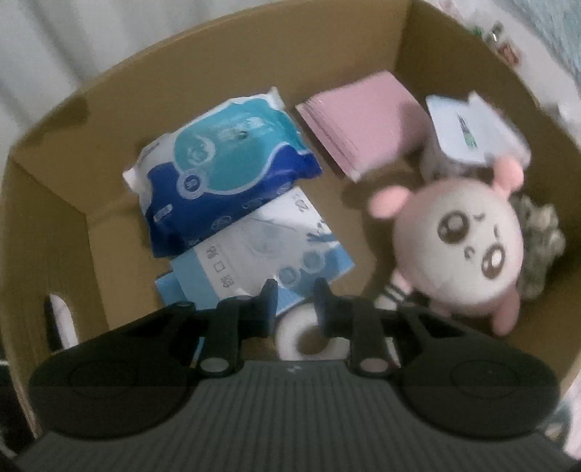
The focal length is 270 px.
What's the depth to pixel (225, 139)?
Roughly 0.186 metres from the viewpoint.
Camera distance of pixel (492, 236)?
0.136 metres or so.
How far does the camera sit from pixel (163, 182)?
0.179 metres or so.
